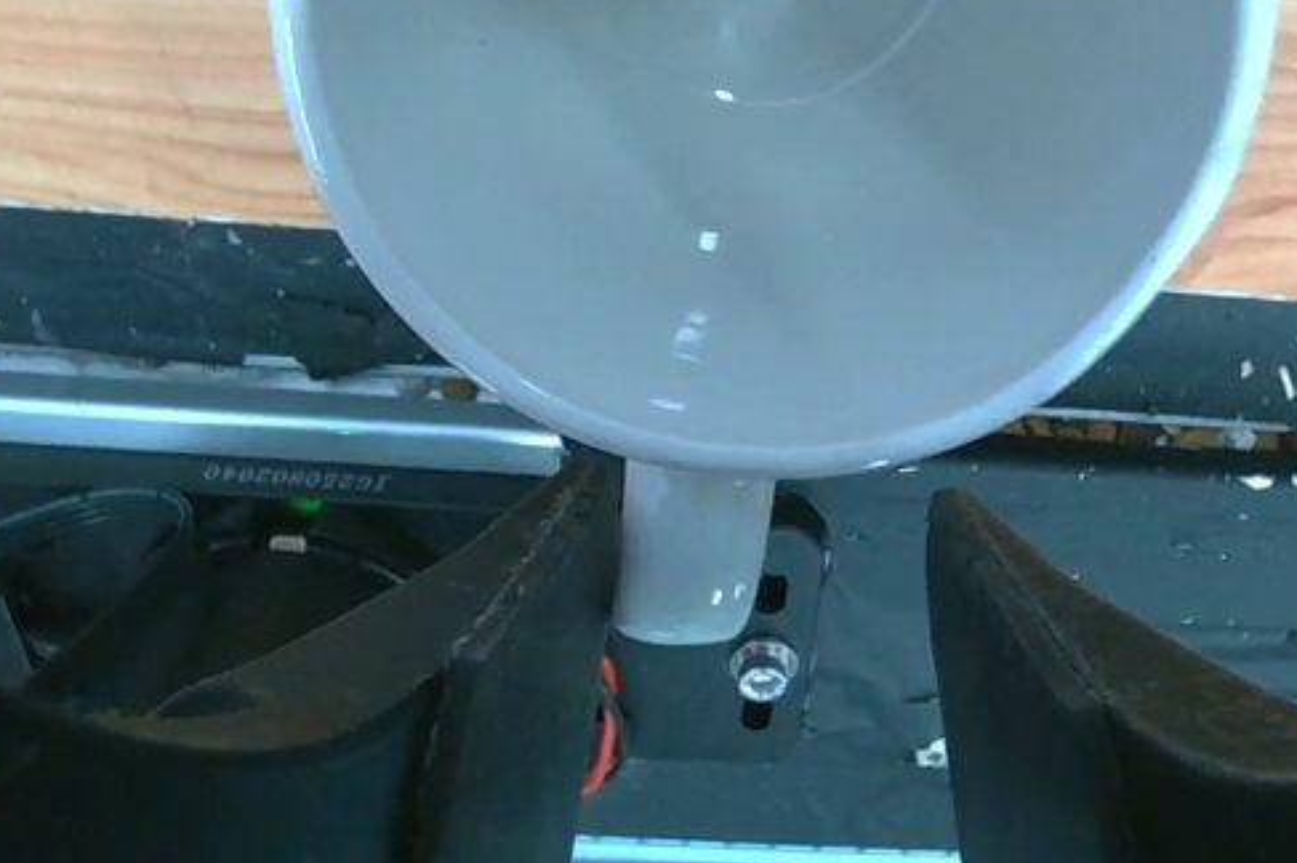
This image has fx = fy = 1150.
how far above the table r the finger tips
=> I'd estimate 5.9 centimetres.
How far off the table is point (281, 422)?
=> It's 0.0 centimetres up.
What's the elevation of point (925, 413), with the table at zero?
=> Its height is 8.6 centimetres.
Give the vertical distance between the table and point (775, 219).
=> Its height is 4.3 centimetres.
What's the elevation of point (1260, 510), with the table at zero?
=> Its height is 0.0 centimetres.
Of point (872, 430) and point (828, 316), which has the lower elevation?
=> It's point (828, 316).
